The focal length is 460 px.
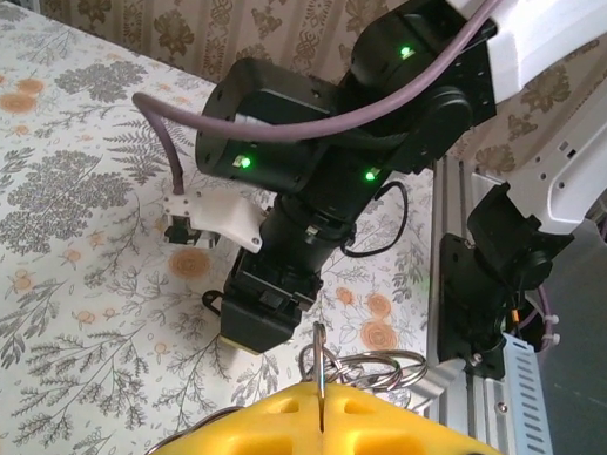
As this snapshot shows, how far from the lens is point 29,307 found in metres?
0.38

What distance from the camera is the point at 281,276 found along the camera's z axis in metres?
0.32

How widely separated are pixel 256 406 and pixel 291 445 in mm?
14

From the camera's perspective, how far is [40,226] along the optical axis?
434 mm

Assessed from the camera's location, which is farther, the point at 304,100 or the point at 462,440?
the point at 304,100

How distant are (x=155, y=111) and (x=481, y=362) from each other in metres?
0.40

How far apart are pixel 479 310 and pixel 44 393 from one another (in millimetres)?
412

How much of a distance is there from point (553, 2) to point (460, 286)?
12.58 inches

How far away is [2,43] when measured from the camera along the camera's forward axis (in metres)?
0.62

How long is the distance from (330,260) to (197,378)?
0.20 meters

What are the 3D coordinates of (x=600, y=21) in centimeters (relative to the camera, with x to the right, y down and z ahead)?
(16.9, -11.8, 25.8)

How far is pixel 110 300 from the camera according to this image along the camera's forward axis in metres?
0.40

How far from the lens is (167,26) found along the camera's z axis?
0.74 m

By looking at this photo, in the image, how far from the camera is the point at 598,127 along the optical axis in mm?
377

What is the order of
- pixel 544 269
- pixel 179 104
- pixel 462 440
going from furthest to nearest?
1. pixel 179 104
2. pixel 544 269
3. pixel 462 440

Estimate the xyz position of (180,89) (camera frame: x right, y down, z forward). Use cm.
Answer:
(-17.9, -20.0, 67.0)

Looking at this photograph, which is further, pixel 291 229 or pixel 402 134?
pixel 291 229

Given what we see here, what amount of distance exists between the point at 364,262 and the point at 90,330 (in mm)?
292

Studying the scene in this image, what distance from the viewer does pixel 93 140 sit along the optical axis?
0.54m

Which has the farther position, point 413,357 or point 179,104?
point 179,104

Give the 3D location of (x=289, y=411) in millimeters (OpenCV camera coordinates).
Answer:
(-2, 33, 80)

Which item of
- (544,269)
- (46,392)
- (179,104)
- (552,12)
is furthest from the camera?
(179,104)

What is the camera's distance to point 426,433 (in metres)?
0.07
